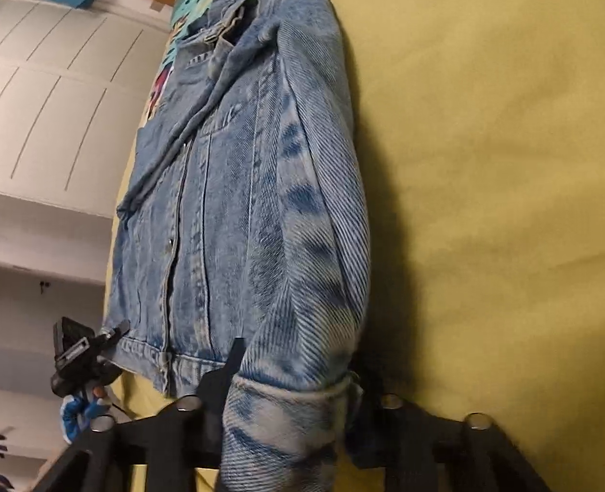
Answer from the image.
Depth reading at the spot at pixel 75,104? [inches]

41.1 in

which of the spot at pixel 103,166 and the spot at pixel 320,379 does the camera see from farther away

The spot at pixel 103,166

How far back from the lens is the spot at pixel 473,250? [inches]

2.9 in

